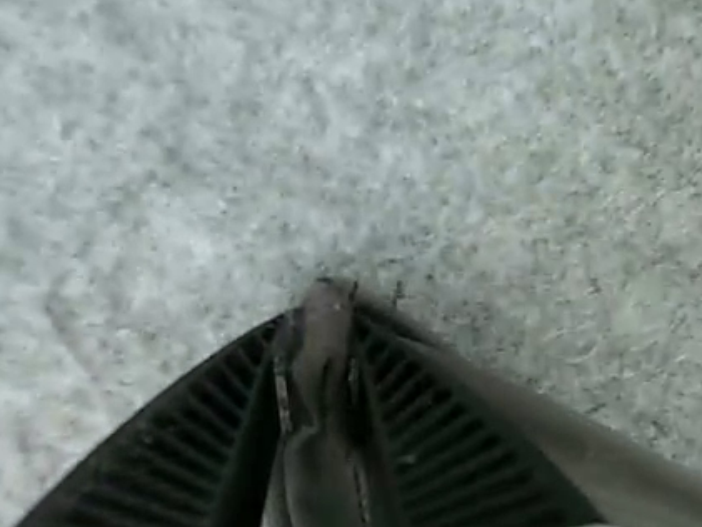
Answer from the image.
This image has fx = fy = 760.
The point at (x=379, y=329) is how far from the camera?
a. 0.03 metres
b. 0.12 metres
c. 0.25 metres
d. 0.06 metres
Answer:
b
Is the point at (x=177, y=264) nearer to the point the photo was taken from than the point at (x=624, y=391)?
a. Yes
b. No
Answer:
a
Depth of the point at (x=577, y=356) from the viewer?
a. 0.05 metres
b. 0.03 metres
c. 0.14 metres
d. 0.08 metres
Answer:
c
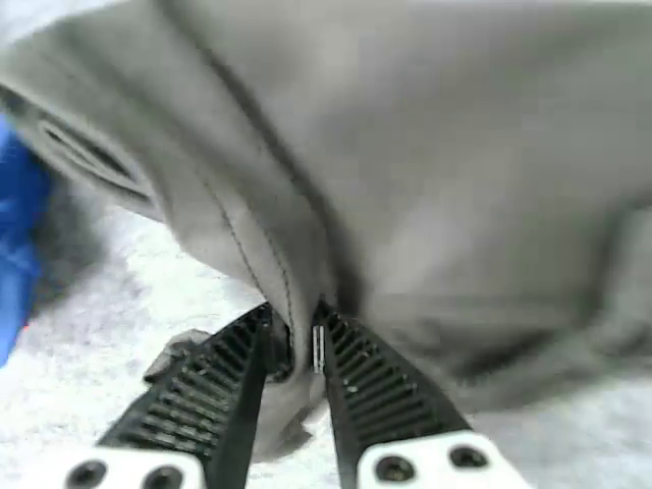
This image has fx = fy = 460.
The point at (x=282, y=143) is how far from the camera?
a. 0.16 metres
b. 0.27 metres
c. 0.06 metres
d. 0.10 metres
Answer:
a
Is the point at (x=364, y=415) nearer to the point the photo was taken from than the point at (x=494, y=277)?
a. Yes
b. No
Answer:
a
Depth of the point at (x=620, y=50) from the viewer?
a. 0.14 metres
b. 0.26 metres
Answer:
a
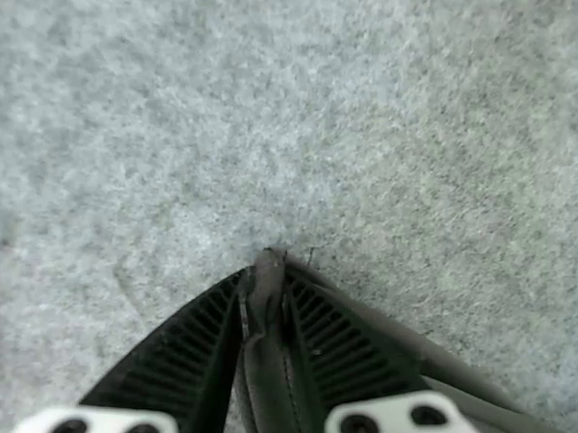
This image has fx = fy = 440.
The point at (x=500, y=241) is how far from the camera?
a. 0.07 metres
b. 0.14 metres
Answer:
b
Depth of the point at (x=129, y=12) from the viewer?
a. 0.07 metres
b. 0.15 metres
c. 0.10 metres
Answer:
c
